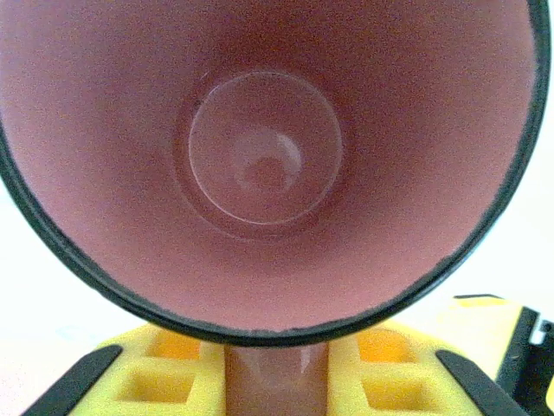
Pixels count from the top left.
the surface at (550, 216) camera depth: 48.7 cm.
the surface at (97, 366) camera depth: 5.9 cm.
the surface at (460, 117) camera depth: 6.6 cm.
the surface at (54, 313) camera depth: 31.3 cm.
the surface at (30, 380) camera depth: 27.6 cm.
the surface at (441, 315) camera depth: 19.6 cm.
